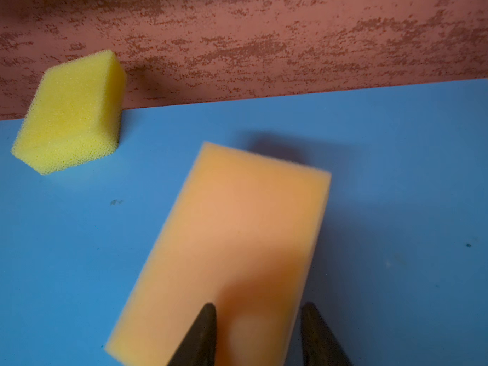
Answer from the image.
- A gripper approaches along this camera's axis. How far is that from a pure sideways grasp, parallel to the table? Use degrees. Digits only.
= 56
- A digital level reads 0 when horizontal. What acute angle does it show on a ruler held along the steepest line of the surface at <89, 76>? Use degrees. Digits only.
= 1
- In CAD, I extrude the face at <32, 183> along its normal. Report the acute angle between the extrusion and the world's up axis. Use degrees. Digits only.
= 0
